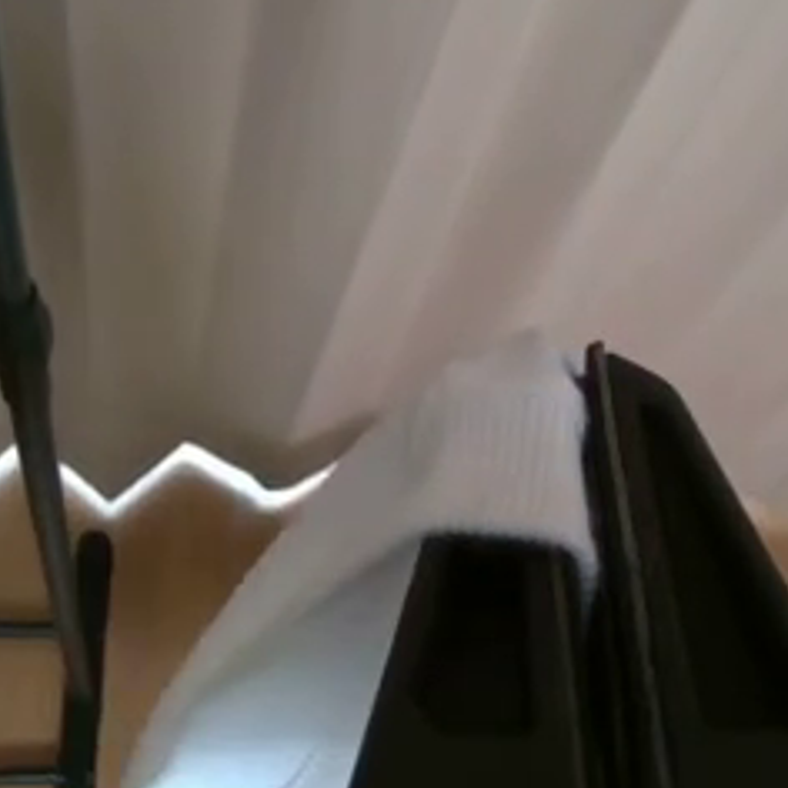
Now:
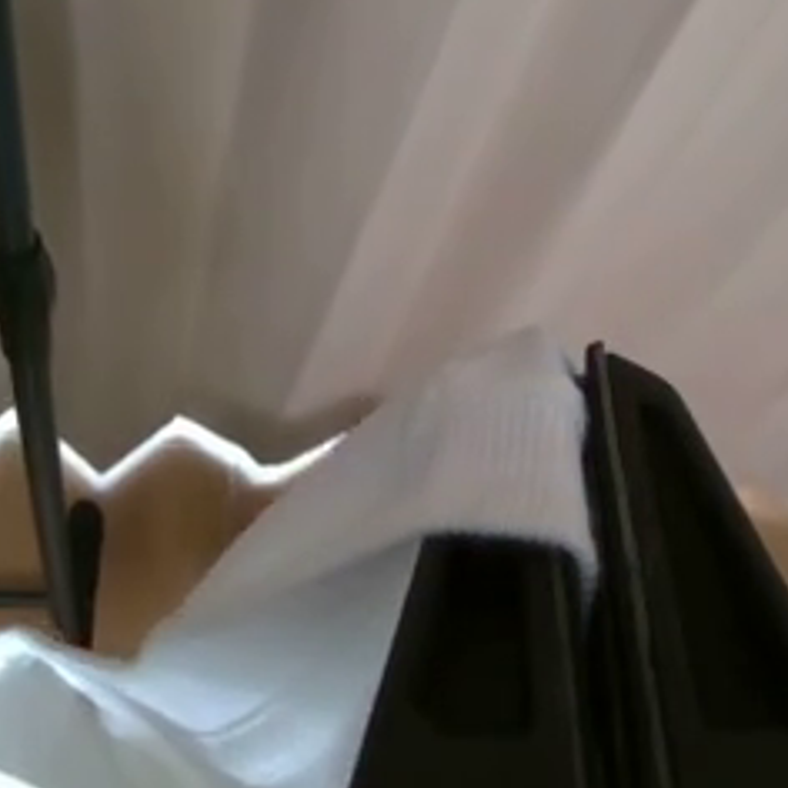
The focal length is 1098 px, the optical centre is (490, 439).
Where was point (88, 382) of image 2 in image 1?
[93, 414]
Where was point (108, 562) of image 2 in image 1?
[118, 592]
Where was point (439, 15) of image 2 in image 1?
[424, 50]
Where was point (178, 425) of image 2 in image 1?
[185, 452]
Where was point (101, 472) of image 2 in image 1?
[110, 500]
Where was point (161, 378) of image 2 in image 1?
[166, 408]
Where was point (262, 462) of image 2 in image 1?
[268, 487]
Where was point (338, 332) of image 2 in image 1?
[338, 358]
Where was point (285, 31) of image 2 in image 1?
[274, 69]
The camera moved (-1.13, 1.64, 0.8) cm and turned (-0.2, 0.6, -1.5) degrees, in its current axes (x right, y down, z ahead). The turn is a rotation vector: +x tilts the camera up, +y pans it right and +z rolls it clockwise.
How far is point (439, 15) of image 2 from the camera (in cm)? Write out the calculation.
Same point in image 1: (424, 50)
Lens distortion: small
With the camera's turn undone = (424, 50) rotated by (0.2, -0.6, 1.5) degrees = (423, 44)
Shift in y = 44 - 15 = 29 px
Pixels from centre = 44 - 439 = -395 px
Depth = (focal length * move down - pixels from centre * move ahead) / shift = (1098 * 1.64 - (-395) * 0.8) / 29 = (1800.72 - (-316)) / 29 = 2116.72 / 29 = 73.0 cm
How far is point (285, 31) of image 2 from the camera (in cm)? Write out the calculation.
Same point in image 1: (274, 69)
Lens distortion: small
With the camera's turn undone = (274, 69) rotated by (0.2, -0.6, 1.5) degrees = (272, 58)
Shift in y = 58 - 31 = 27 px
Pixels from centre = 58 - 439 = -381 px
Depth = (focal length * move down - pixels from centre * move ahead) / shift = (1098 * 1.64 - (-381) * 0.8) / 27 = (1800.72 - (-304.8)) / 27 = 2105.52 / 27 = 78.0 cm
